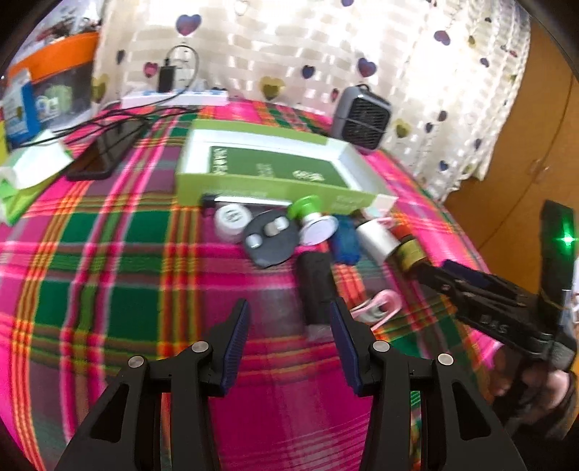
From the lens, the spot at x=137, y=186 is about 18.2 centimetres away.
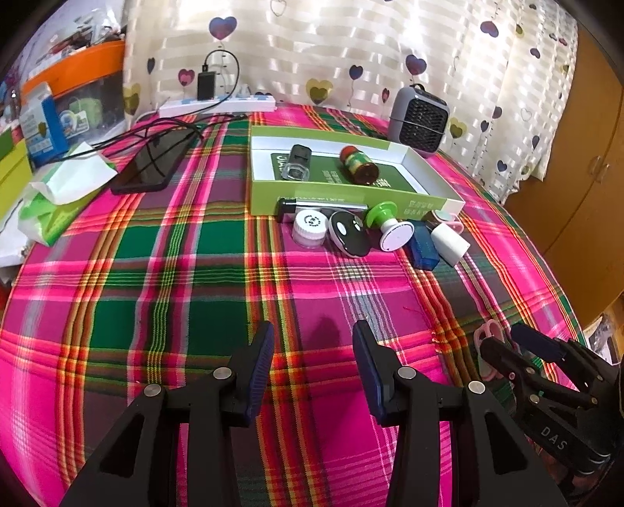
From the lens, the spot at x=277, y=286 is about 15.8 centimetres away.
